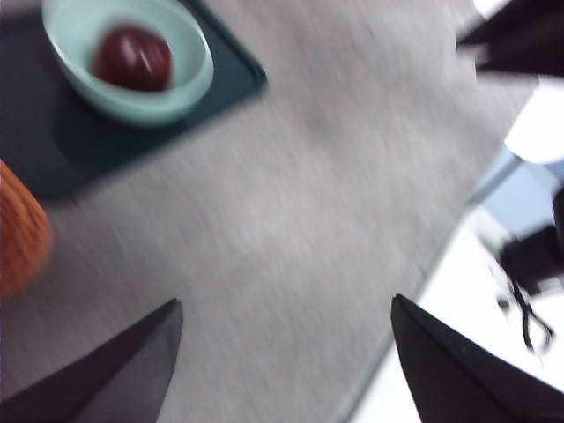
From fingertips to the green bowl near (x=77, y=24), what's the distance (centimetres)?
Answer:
approx. 33.2 cm
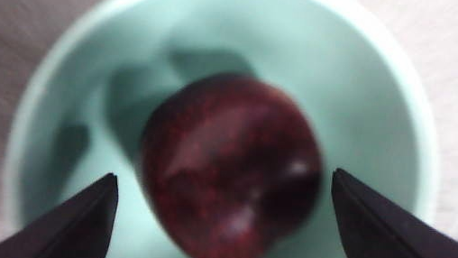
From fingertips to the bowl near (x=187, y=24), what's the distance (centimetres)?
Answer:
approx. 5.7 cm
